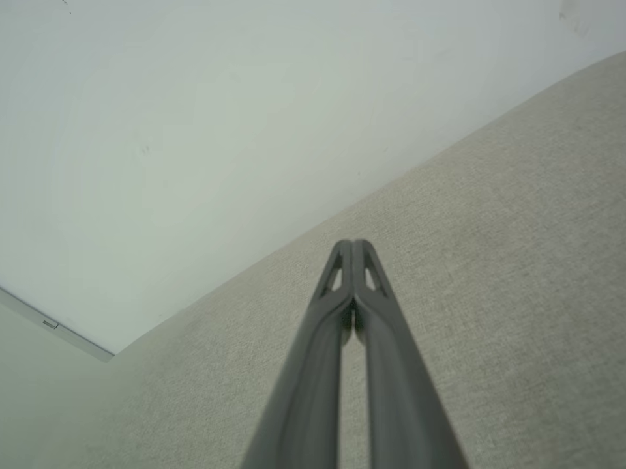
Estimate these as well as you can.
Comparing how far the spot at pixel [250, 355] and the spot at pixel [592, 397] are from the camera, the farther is the spot at pixel [250, 355].
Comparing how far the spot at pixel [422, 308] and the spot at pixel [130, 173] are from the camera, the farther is the spot at pixel [130, 173].
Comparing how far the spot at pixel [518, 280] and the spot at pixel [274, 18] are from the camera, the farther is the spot at pixel [274, 18].
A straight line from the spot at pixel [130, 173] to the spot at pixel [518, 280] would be 28.6 inches long.
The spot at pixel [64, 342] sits 38.5 inches from the camera.
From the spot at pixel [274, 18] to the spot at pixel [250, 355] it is 19.7 inches.
